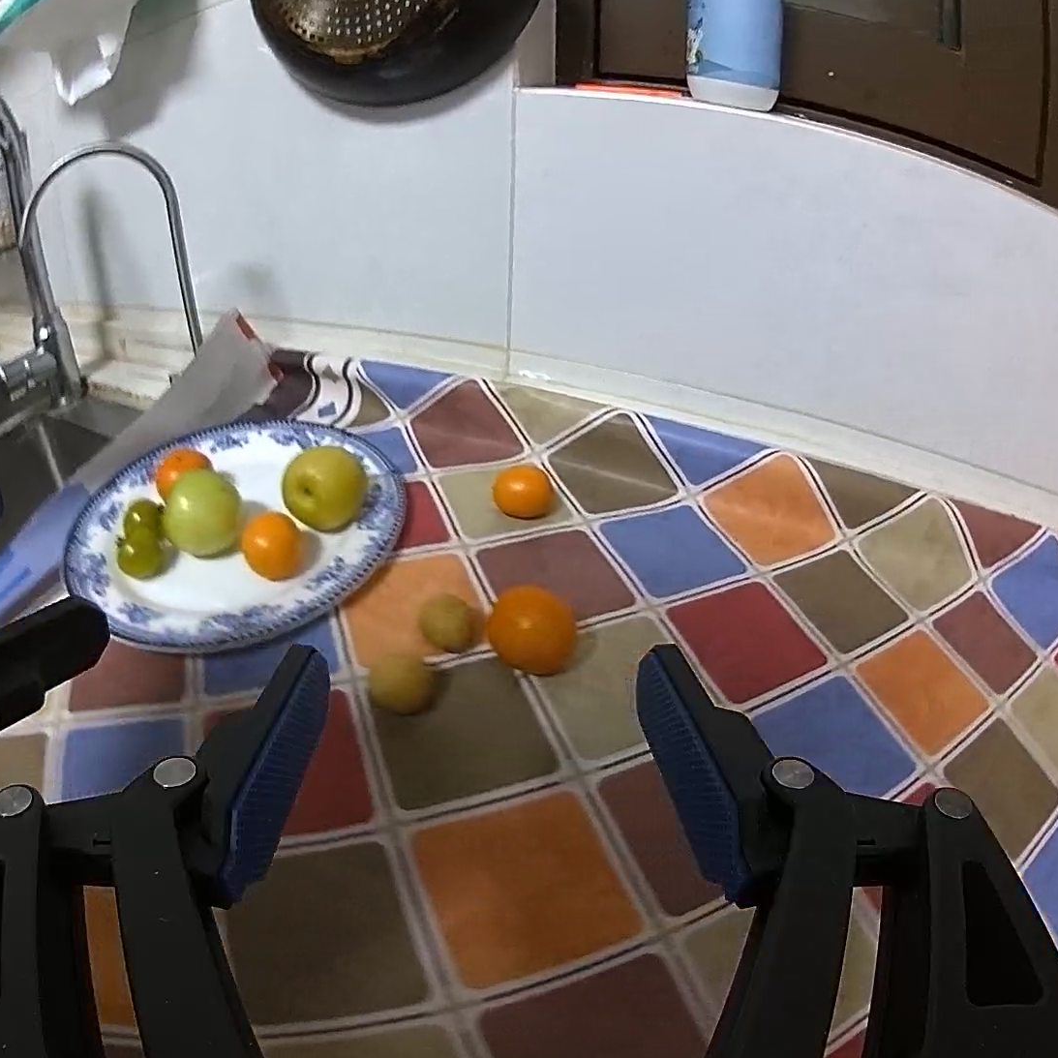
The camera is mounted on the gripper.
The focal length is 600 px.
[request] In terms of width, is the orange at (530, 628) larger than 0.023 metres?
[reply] yes
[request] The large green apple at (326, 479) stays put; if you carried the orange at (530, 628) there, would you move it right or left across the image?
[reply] left
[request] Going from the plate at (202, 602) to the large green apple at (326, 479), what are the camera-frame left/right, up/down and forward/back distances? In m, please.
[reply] right 0.064, up 0.066, forward 0.031
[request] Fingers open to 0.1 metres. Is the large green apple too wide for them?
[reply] no
